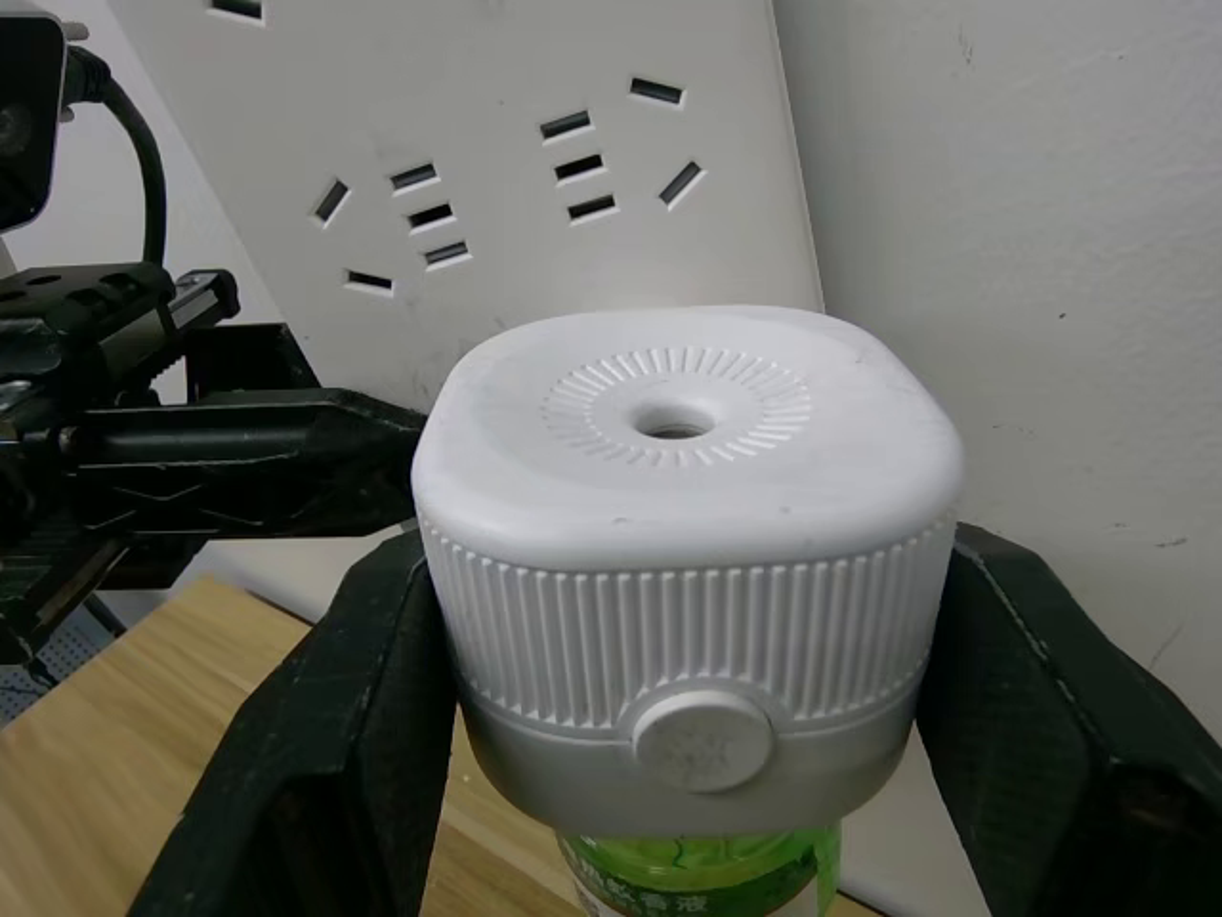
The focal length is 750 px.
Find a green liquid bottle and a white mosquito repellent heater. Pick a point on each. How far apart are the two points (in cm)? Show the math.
Green liquid bottle: pixel (699, 883), depth ~ 8.8 cm
White mosquito repellent heater: pixel (684, 478), depth ~ 6.9 cm
Offset in the image plane ~ 4.9 cm
Depth offset = 8.8 - 6.9 = 1.9 cm
Total distance = sqrt(offset in the image plane**2 + depth offset**2) = sqrt(4.9**2 + 1.9**2) = 5.3 cm
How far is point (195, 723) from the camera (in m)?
0.437
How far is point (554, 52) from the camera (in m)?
0.102
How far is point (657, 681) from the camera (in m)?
0.067
